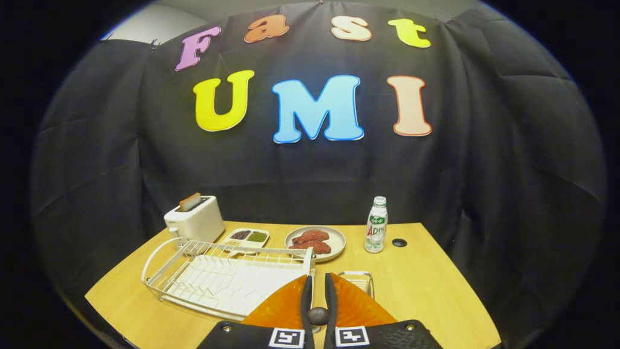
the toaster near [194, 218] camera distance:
55.3 centimeters
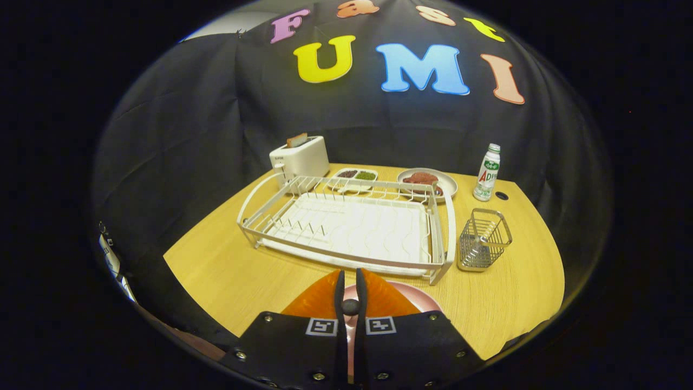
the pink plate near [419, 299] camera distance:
21.3 centimeters
